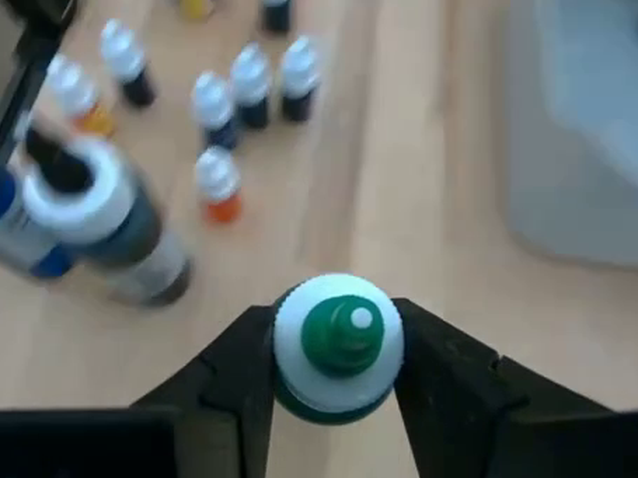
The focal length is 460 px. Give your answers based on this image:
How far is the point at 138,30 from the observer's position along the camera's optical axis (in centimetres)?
26.6

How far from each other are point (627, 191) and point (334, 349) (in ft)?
0.437

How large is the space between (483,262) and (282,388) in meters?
0.160

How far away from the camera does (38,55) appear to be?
25.4 cm

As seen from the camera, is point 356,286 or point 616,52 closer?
point 356,286

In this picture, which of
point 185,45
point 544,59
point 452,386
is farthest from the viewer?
point 185,45

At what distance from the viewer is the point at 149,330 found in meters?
0.202

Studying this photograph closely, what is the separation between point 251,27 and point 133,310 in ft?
0.588

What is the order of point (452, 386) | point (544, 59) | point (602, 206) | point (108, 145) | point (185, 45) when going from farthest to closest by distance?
1. point (185, 45)
2. point (108, 145)
3. point (544, 59)
4. point (602, 206)
5. point (452, 386)

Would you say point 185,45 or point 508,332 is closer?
point 508,332

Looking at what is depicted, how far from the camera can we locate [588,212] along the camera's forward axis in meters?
0.184

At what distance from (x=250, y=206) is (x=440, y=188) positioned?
98 millimetres

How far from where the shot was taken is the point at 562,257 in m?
0.224

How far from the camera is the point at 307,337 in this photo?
0.087 meters

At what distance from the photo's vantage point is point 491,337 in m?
0.212

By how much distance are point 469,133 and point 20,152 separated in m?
0.241

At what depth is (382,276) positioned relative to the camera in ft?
0.718

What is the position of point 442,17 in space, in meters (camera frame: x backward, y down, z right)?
(-0.282, -0.135, 0.075)

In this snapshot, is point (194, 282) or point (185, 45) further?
point (185, 45)

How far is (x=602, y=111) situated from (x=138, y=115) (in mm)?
255

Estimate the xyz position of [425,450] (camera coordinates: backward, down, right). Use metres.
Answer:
(-0.086, 0.039, 0.020)

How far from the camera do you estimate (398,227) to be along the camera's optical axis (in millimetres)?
229

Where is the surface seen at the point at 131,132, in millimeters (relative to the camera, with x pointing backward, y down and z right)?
(-240, -58, -102)
